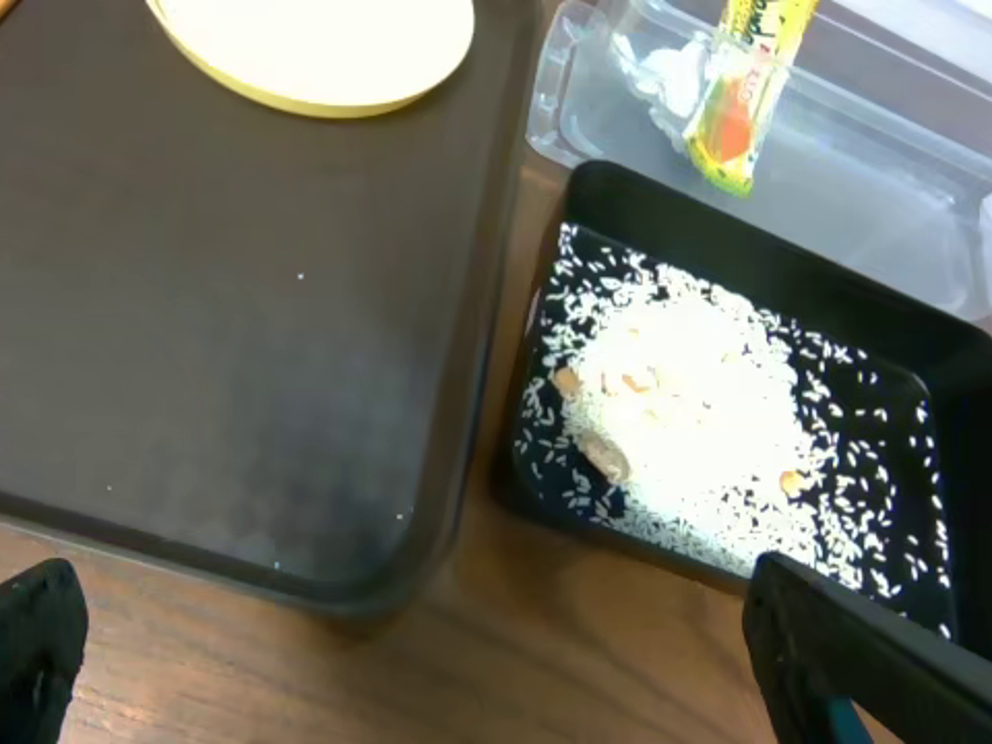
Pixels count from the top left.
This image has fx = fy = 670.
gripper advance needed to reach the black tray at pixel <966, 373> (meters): 0.262
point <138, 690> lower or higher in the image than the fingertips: lower
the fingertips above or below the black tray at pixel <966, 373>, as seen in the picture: below
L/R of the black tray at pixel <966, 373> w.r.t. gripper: right
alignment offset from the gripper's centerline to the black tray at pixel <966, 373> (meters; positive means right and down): 0.310, 0.083
